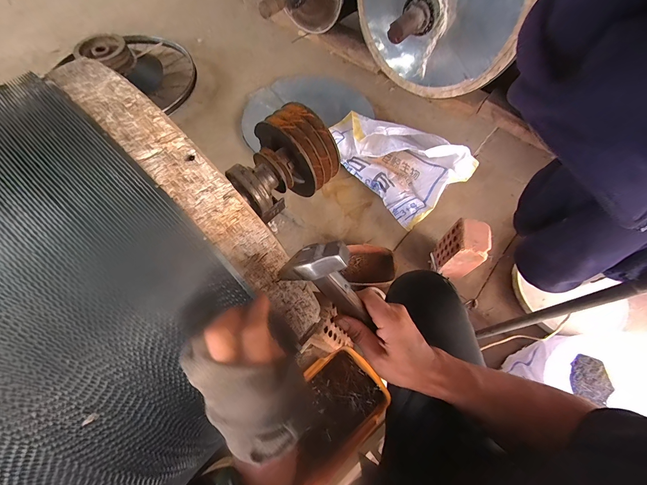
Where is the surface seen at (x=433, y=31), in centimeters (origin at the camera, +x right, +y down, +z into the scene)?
(33.4, -64.5, 88.4)

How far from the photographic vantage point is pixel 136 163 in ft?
0.95

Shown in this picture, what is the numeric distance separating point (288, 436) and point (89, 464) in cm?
20.2

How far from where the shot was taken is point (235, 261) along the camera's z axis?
0.33 meters

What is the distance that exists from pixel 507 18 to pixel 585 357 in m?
0.95

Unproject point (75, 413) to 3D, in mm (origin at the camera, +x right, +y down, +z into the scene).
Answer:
(-225, 156, 264)

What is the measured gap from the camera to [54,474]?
0.26m

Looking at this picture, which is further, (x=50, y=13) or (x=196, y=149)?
(x=50, y=13)

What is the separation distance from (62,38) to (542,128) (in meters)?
2.01

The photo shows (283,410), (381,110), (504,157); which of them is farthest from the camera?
(381,110)

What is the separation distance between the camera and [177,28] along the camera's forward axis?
1.43 m

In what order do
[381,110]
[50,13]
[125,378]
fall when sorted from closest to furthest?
[125,378] → [381,110] → [50,13]

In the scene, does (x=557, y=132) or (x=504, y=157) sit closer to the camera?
(x=557, y=132)

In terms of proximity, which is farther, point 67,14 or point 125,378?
point 67,14

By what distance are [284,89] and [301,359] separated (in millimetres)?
1085

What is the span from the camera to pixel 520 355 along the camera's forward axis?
82.7 centimetres

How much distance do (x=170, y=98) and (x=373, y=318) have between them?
1296mm

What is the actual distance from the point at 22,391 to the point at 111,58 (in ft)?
4.25

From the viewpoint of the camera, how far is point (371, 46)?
1104 mm

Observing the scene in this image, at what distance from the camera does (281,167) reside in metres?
0.61

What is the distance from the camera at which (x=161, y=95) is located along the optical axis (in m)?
1.19

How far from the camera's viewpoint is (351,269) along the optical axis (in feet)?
3.08

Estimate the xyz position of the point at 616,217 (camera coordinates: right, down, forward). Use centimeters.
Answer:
(29.0, -2.5, 28.7)
